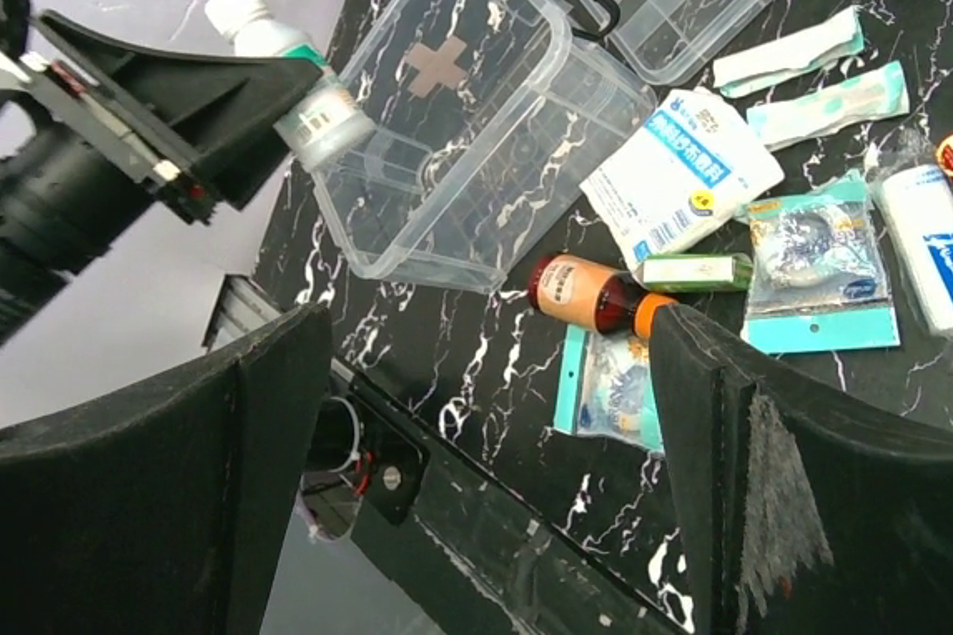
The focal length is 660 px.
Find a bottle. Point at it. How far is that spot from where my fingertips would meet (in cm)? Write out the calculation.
Where the fingertips would meet: pixel (489, 316), depth ≈ 14.9 cm
Bottle: pixel (581, 293), depth ≈ 41.3 cm
Ahead = object depth - fingertip depth = 41.3 - 14.9 = 26.4 cm
Right of the fingertips ≈ 4.3 cm
Down from the fingertips ≈ 1.5 cm
Distance = √(ahead² + right² + down²) = √(26.4² + 4.3² + 1.5²) = 26.8 cm
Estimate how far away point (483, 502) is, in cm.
49.1
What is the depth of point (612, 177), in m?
0.447
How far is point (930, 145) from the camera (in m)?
0.325
